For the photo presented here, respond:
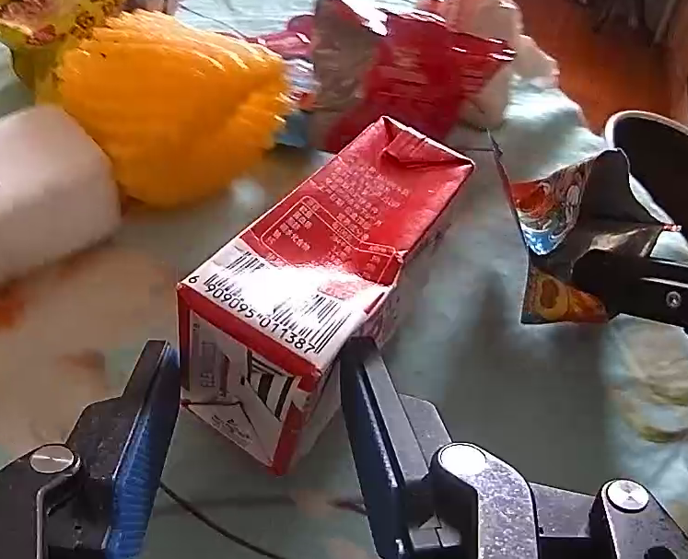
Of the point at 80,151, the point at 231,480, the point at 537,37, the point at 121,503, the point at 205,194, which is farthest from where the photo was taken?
the point at 537,37

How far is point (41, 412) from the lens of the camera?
13.1 cm

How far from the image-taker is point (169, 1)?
24.7cm

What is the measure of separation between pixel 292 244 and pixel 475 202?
0.415ft

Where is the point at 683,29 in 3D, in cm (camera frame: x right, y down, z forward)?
(129.4, -84.9, 167.2)

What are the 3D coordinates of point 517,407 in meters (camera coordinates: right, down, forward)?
(0.054, 0.040, 0.169)

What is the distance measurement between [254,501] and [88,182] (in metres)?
0.100

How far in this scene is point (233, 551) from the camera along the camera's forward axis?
12.4 cm

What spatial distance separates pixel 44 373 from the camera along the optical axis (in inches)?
5.44

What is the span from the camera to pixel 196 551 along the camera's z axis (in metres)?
0.121

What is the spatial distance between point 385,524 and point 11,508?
53mm

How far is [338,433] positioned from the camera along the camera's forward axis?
5.91 inches

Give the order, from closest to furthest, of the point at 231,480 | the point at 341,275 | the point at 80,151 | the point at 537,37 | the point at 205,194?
the point at 341,275 < the point at 231,480 < the point at 80,151 < the point at 205,194 < the point at 537,37

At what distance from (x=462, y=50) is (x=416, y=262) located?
10.7cm

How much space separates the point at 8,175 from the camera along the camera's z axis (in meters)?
0.143

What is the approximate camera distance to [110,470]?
0.247 feet

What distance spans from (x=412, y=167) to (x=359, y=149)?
1.4cm

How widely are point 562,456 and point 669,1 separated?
8.103 feet

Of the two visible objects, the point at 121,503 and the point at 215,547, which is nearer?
the point at 121,503

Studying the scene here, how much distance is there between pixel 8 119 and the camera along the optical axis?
0.157m

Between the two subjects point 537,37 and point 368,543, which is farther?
point 537,37

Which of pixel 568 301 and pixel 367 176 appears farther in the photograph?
pixel 568 301

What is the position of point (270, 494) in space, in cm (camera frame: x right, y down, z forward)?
(-1.7, 5.4, 13.5)
